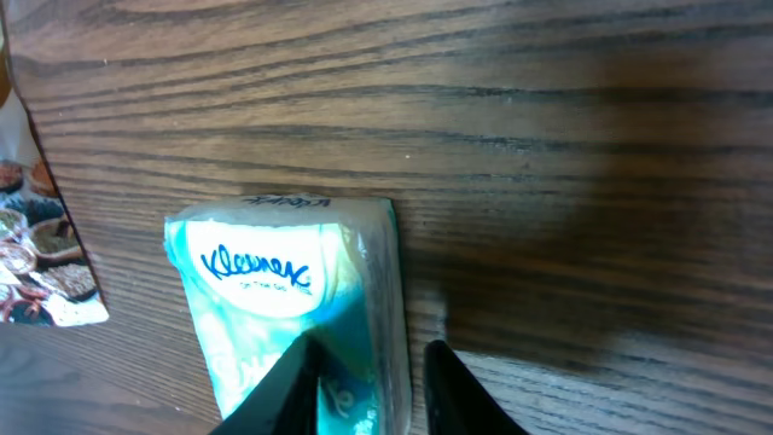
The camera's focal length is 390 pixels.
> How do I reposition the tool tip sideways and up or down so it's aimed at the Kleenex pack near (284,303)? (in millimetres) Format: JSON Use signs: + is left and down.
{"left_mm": 22, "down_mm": -16}
